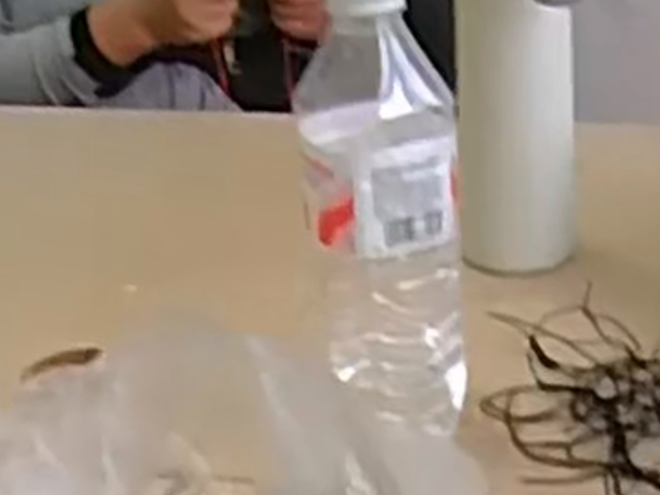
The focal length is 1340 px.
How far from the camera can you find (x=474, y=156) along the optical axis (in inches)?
31.25

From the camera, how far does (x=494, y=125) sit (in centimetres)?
77.4

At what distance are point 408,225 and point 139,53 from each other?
78.7 cm

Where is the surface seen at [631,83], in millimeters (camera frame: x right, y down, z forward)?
(421, -230, 1844)

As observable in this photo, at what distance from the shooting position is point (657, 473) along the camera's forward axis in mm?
585

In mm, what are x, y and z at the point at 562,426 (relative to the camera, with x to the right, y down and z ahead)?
(111, 86, 632)

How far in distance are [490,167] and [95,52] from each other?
0.651 meters

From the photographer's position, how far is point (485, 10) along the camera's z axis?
748 mm

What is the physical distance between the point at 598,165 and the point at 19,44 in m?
0.575

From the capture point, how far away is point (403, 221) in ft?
1.900

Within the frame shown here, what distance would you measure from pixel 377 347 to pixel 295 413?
0.203 meters

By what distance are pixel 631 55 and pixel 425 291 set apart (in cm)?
130.3

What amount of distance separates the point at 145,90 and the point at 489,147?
70.2 centimetres

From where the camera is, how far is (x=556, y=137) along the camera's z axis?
2.558 feet

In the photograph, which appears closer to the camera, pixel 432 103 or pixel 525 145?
pixel 432 103

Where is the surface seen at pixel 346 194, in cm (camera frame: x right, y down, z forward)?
(0.7, -2.3, 57.2)

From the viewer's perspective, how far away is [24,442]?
0.517 meters

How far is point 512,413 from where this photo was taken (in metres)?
0.652

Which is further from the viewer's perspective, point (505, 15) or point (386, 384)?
point (505, 15)

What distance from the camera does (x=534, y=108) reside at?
0.762 metres
